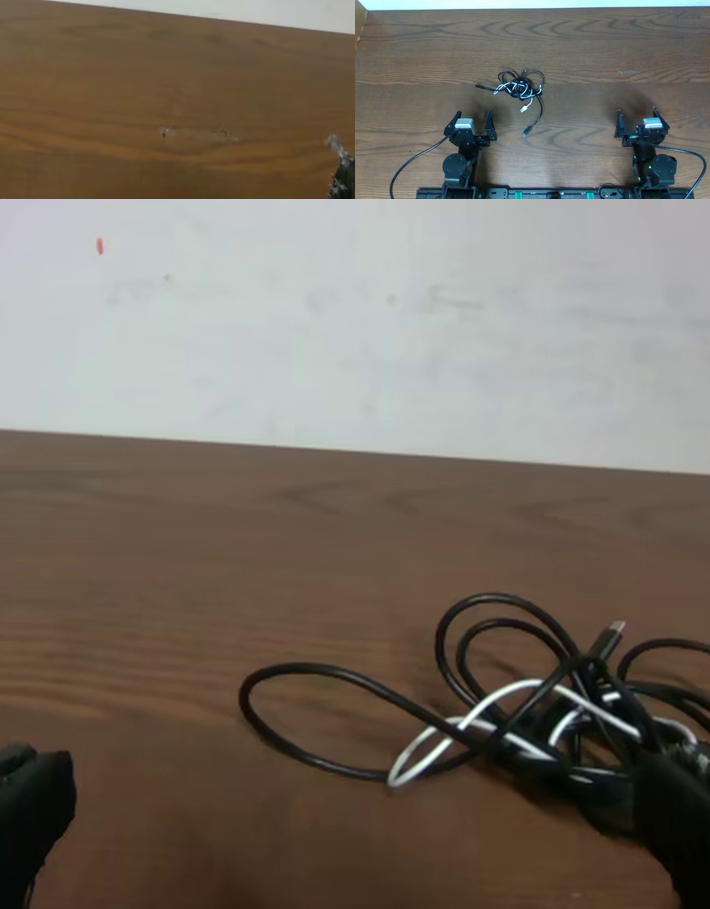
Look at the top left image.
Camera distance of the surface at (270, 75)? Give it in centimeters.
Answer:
48.9cm
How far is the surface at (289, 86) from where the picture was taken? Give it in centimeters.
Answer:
47.2cm
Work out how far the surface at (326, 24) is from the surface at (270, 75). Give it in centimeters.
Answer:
22.5cm
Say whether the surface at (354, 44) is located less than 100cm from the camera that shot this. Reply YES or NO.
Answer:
YES
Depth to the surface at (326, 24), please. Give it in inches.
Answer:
24.9in
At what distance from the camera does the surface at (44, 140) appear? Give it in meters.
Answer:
0.329m
